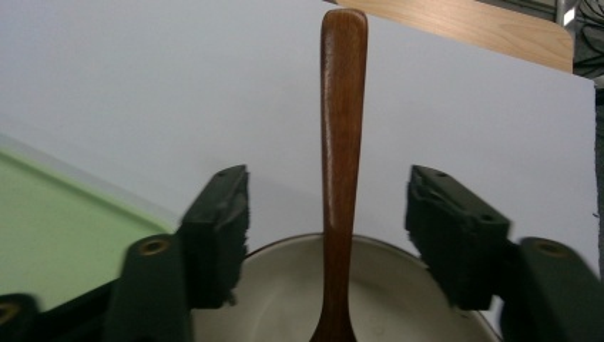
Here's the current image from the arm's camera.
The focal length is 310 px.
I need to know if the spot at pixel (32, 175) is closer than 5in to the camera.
Nope
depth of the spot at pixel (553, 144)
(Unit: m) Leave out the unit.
0.219
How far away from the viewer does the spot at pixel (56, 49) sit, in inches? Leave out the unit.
9.5
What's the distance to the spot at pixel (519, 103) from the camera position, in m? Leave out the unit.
0.234
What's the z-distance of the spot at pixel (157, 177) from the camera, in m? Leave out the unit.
0.196
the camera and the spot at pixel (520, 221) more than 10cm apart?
Yep
